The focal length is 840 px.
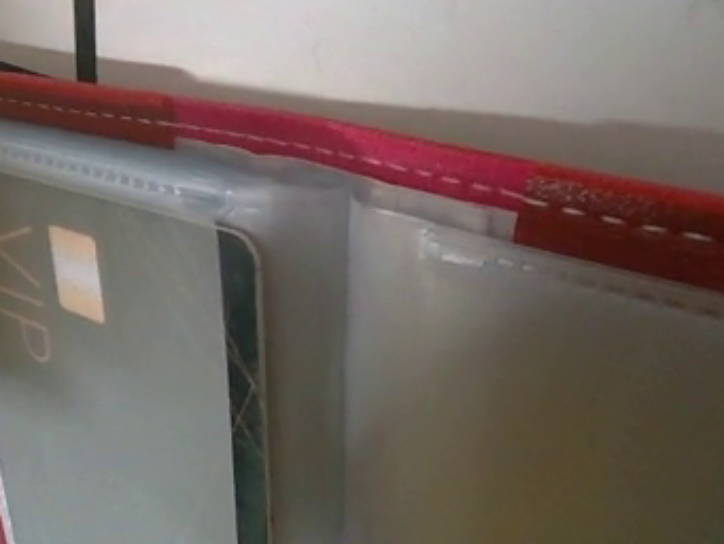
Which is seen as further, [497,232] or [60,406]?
[60,406]

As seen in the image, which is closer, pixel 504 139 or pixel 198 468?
pixel 504 139

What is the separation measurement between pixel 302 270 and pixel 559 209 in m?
0.03

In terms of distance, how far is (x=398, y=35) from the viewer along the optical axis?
77 mm

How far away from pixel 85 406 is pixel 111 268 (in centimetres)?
2.2

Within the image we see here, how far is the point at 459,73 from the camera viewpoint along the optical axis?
7.5 cm

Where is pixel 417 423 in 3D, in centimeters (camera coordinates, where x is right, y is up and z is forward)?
(0.5, -1.5, 8.6)

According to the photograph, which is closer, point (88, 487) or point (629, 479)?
point (629, 479)

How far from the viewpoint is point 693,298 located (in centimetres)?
6.8

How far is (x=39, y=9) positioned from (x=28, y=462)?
64mm

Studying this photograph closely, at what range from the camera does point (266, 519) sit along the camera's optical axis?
9.2 centimetres

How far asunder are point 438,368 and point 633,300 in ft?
0.07

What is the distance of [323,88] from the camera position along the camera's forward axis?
0.08 m

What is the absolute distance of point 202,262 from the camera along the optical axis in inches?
3.33

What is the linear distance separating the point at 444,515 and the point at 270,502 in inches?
0.74

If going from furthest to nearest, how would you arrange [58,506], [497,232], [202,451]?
[58,506] → [202,451] → [497,232]

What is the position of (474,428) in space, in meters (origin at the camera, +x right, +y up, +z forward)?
(0.011, -0.015, 0.082)

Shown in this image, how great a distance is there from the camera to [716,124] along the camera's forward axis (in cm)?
6.6

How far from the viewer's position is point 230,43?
8.8 centimetres

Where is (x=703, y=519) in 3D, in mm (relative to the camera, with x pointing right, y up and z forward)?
(29, -21, 74)

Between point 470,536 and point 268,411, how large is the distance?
0.02 m

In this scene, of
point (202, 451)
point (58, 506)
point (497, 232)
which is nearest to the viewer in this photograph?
point (497, 232)

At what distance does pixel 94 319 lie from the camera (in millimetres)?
98
